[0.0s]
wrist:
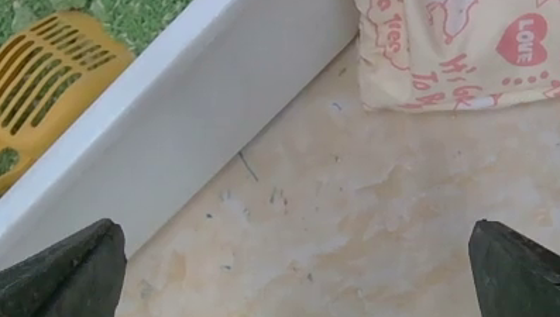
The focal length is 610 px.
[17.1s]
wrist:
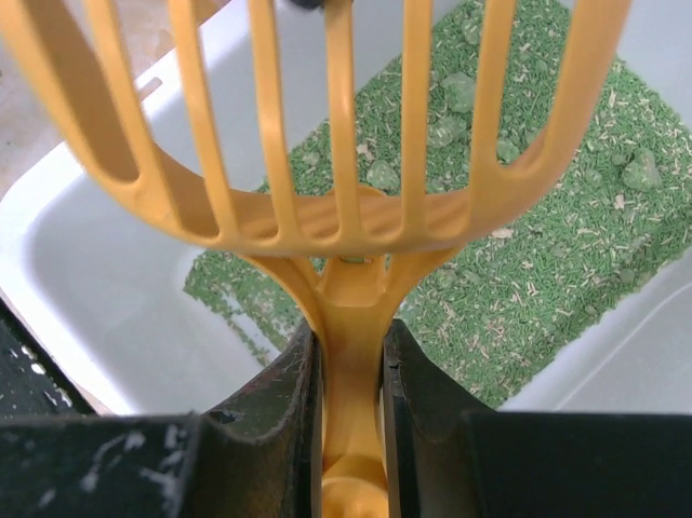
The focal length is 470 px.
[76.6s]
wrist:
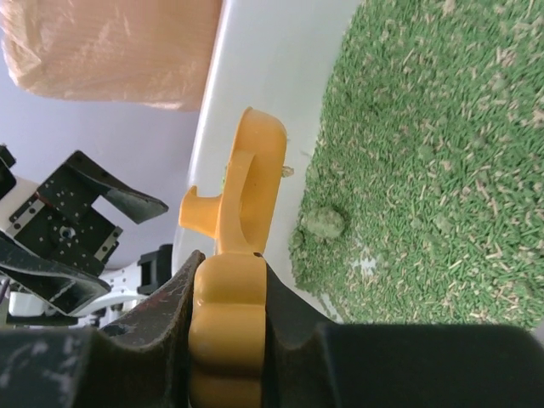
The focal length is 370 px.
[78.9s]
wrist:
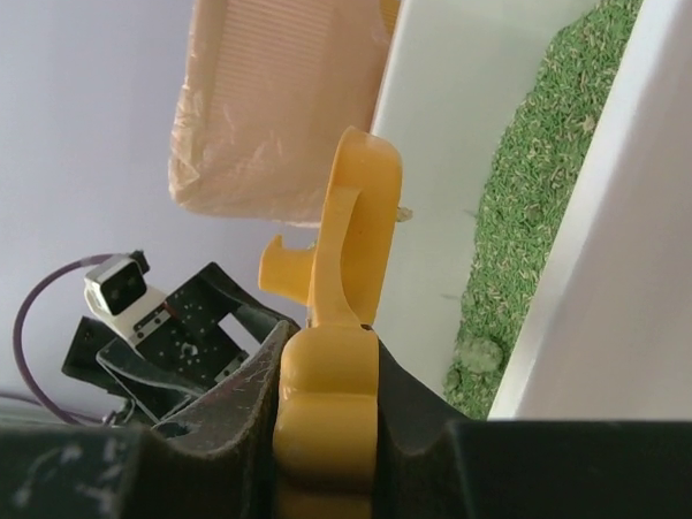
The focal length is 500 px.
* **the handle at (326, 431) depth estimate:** 8.8 centimetres
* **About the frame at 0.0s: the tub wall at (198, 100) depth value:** 28.4 centimetres
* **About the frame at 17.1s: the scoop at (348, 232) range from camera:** 9.1 centimetres
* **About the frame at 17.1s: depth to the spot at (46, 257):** 24.9 centimetres
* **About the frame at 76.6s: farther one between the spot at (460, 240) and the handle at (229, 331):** the spot at (460, 240)
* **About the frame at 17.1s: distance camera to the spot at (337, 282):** 11.8 centimetres
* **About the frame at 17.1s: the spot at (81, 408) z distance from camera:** 37.3 centimetres
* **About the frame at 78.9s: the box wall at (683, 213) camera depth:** 14.4 centimetres
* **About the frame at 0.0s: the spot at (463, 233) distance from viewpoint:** 31.6 centimetres
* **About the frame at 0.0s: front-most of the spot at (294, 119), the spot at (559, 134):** the spot at (559, 134)
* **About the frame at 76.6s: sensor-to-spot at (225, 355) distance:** 8.5 centimetres
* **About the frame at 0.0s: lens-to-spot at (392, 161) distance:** 34.0 centimetres
